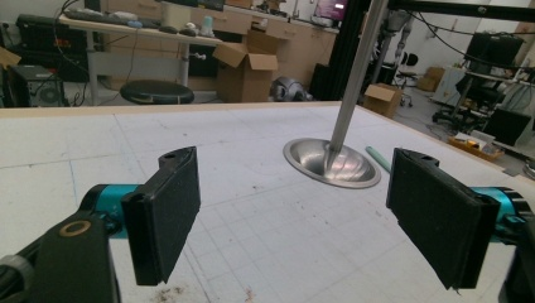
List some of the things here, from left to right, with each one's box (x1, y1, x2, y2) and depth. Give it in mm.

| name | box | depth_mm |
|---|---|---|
| black computer tower | [6, 66, 64, 107] | 1358 |
| metal pole | [86, 30, 98, 106] | 1753 |
| black round stool | [120, 80, 194, 105] | 1191 |
| cardboard box | [213, 30, 279, 102] | 2307 |
| shiny metal bowl | [284, 139, 381, 188] | 396 |
| metal pole | [329, 0, 389, 153] | 360 |
| cardboard box | [363, 83, 403, 119] | 2863 |
| green marker | [366, 146, 391, 173] | 461 |
| black office chair | [396, 53, 419, 107] | 3889 |
| cardboard box | [416, 77, 437, 92] | 4190 |
| cardboard box | [424, 67, 445, 92] | 4058 |
| orange tray | [448, 136, 505, 162] | 2600 |
| computer monitor | [464, 33, 524, 68] | 2822 |
| computer monitor | [483, 109, 531, 146] | 2716 |

